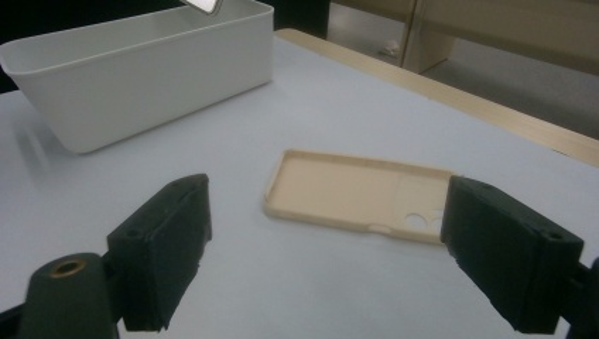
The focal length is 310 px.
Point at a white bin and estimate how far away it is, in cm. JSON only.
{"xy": [117, 75], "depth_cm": 29.3}
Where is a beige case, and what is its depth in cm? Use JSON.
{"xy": [355, 194], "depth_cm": 27.5}
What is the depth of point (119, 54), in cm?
28.4
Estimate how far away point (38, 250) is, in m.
0.234
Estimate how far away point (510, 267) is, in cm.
7.0
